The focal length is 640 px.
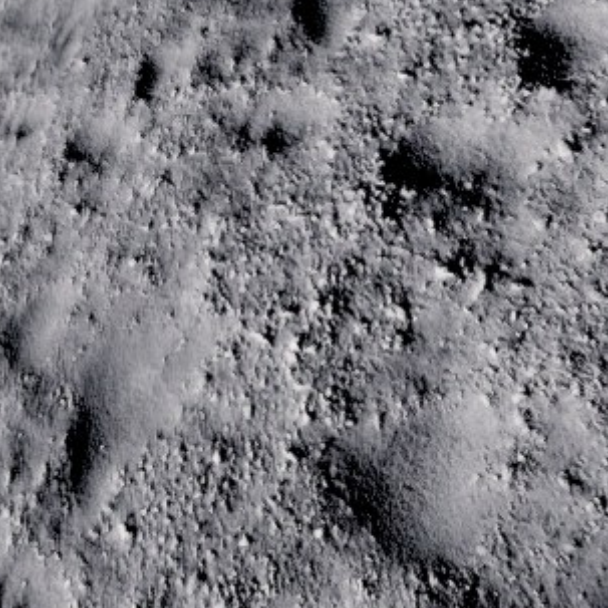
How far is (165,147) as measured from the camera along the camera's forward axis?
6202 millimetres

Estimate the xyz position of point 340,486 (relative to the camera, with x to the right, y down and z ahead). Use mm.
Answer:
(207, 1050, 3517)

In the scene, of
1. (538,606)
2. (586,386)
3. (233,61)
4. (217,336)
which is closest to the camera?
(538,606)

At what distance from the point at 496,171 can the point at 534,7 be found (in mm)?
1281

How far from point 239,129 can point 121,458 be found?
2.91 metres

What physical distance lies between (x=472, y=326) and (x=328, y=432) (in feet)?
3.37

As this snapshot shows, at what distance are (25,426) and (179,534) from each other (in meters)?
2.12

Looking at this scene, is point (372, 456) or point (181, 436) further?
point (181, 436)

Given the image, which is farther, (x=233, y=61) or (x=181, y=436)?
(x=233, y=61)

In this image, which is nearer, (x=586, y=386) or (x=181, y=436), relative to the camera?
(x=586, y=386)

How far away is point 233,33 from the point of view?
6.49 m

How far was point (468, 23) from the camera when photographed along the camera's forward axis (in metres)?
4.85

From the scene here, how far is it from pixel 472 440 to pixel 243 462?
1465mm

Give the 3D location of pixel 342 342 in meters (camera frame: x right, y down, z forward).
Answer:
(0.24, 0.27, 4.03)

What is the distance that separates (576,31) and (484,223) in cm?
138

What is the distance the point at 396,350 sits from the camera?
12.4ft

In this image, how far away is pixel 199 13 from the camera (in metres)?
7.01

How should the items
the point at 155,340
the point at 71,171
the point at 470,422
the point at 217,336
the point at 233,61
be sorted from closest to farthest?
1. the point at 470,422
2. the point at 217,336
3. the point at 155,340
4. the point at 233,61
5. the point at 71,171

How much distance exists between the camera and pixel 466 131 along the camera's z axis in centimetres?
436

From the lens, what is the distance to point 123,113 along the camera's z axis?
22.7 feet

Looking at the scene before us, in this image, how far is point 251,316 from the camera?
457cm

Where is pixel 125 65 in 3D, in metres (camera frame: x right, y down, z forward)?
(-1.89, -2.45, 7.37)

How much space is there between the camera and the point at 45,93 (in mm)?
8158
